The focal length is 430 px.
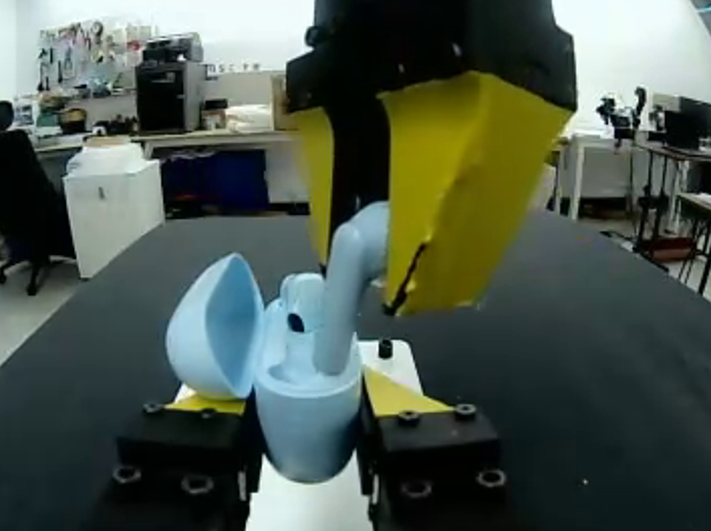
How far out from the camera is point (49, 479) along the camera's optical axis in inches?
6.90

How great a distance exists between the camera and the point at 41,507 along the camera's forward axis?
15.5 centimetres

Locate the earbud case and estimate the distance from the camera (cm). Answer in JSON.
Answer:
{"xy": [307, 405], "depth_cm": 8.5}

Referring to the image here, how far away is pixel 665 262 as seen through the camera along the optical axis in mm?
2353

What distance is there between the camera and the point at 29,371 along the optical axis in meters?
0.261

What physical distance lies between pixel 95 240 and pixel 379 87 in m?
2.343

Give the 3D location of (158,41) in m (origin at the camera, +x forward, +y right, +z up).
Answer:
(2.273, -1.280, 1.448)

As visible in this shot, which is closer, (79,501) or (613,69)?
(79,501)

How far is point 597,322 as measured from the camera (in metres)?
0.355

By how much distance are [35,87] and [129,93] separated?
100.7 cm

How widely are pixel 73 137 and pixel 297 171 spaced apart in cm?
168.8

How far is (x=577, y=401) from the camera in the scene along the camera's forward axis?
26.1 cm

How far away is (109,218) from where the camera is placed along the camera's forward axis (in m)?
1.911

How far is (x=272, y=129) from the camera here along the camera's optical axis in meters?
2.348

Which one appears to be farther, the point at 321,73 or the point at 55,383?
the point at 55,383

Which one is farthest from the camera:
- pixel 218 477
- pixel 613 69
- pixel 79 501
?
pixel 613 69

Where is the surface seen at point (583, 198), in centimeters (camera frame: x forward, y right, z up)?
(327.2, 198.0, 52.0)

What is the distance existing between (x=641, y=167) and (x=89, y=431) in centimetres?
413.9
